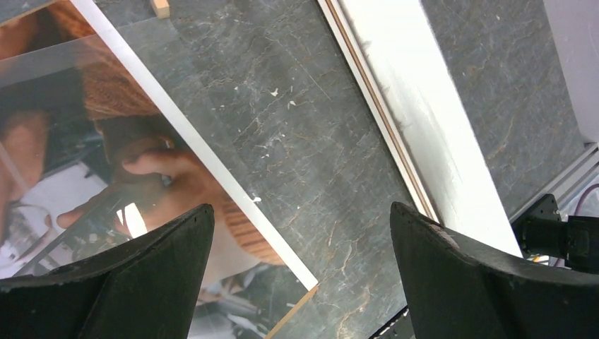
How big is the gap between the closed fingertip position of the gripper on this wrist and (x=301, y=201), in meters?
0.231

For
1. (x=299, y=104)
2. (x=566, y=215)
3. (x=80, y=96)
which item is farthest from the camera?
(x=566, y=215)

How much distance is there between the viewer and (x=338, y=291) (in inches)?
15.73

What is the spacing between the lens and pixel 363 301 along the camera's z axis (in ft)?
1.362

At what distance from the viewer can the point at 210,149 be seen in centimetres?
33.2

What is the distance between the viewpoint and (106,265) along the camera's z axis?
7.6 centimetres

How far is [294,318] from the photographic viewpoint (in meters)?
0.373

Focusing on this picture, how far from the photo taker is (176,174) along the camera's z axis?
31.8 cm

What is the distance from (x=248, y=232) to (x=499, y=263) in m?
0.298

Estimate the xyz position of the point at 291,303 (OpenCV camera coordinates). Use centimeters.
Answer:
(-1.6, 16.0, 36.7)

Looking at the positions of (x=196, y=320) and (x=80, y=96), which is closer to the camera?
(x=80, y=96)

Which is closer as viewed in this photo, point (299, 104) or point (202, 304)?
point (202, 304)

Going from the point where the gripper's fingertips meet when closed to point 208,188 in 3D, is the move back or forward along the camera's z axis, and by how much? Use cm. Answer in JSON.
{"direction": "forward", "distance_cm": 18.1}

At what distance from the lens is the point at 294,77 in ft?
1.237

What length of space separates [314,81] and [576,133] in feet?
2.017

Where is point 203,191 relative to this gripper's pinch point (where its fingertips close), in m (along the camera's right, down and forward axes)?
(-0.107, 0.004, 0.179)

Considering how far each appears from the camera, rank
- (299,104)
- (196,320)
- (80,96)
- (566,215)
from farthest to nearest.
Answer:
(566,215) → (299,104) → (196,320) → (80,96)

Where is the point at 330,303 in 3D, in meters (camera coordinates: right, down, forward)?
(0.035, 0.172, 0.395)

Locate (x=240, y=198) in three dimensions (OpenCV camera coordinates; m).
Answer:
(-0.072, 0.032, 0.344)

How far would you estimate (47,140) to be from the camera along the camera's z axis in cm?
27.4

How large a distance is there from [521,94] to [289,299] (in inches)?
21.75

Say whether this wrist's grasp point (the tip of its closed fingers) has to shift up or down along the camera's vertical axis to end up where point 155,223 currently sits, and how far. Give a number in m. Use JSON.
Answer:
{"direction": "down", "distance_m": 0.036}

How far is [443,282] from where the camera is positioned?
9.2 centimetres

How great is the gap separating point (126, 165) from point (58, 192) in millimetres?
60

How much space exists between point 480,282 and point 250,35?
353 millimetres

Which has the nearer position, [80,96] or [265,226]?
[80,96]

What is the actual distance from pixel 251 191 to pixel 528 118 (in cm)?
54.3
